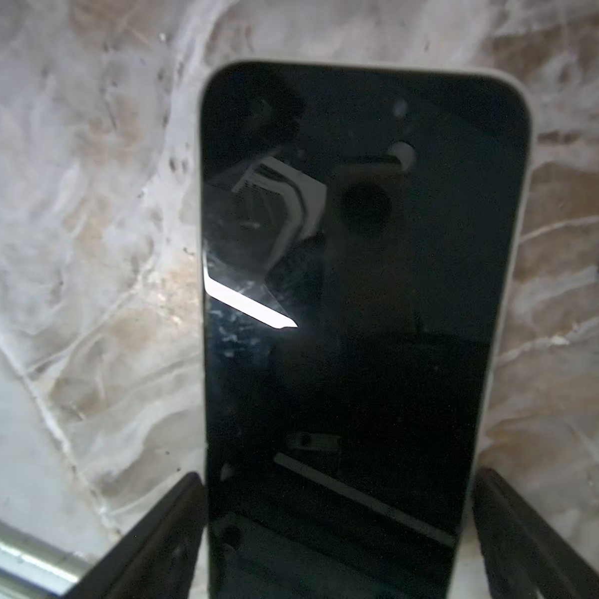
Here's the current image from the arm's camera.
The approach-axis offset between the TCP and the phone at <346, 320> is 14 mm.
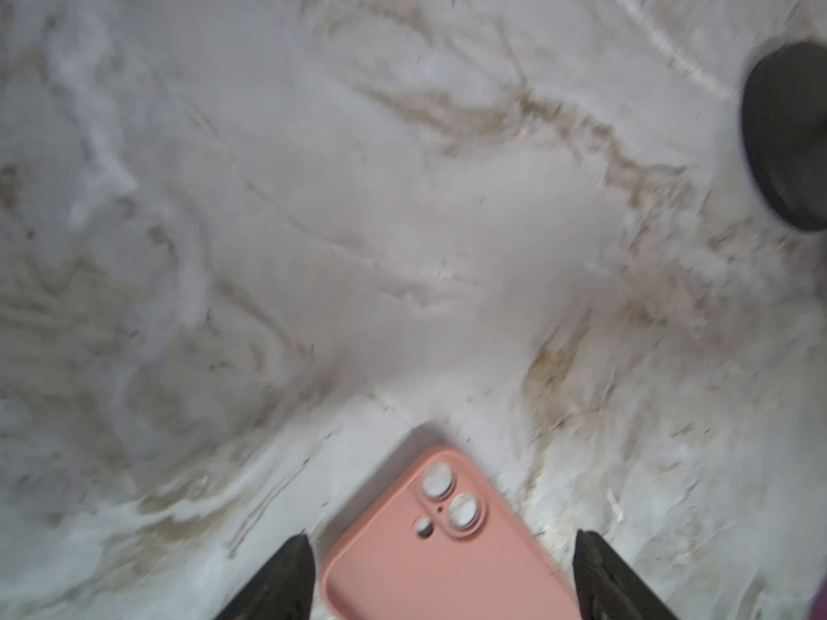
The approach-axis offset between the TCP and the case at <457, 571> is 45 mm.
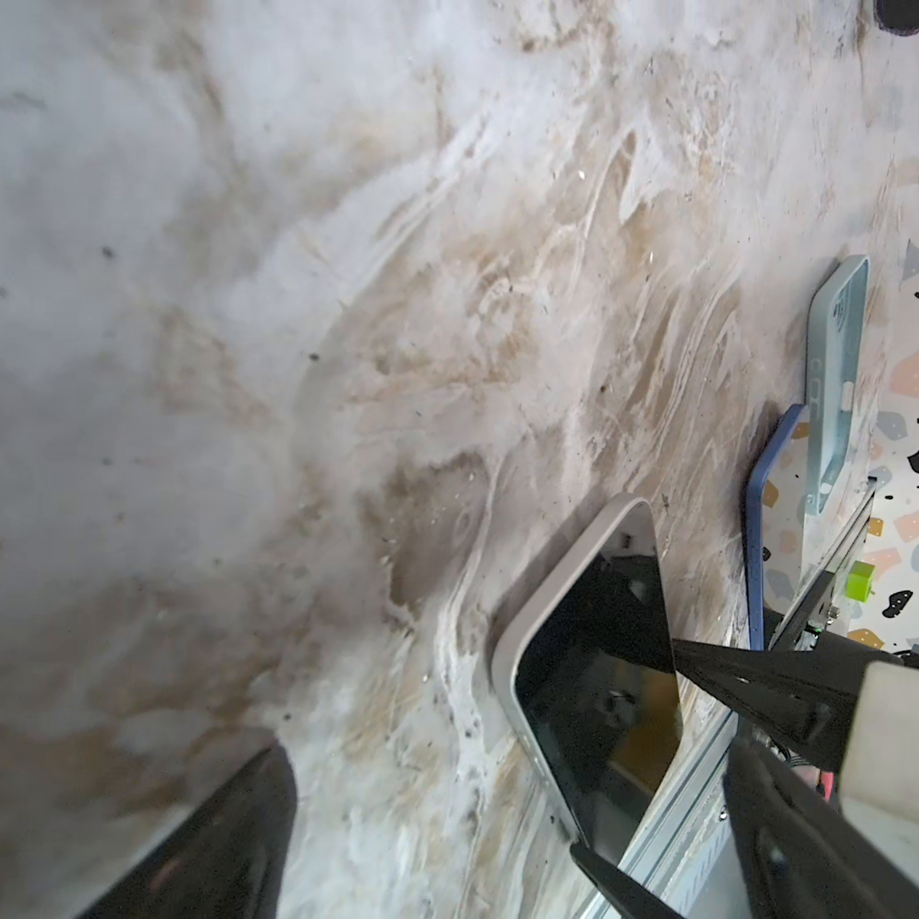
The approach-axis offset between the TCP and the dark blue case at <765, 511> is 169 mm.
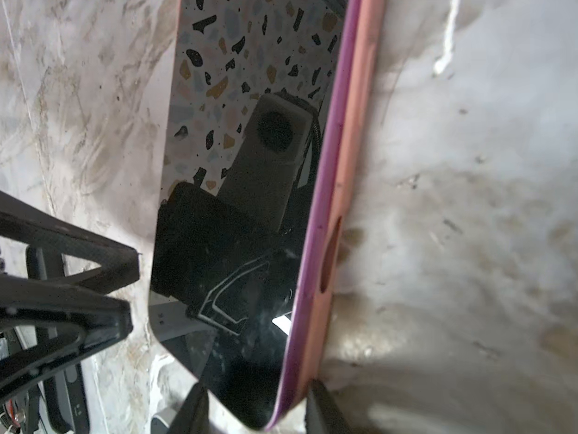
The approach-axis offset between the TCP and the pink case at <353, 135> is 19 mm.
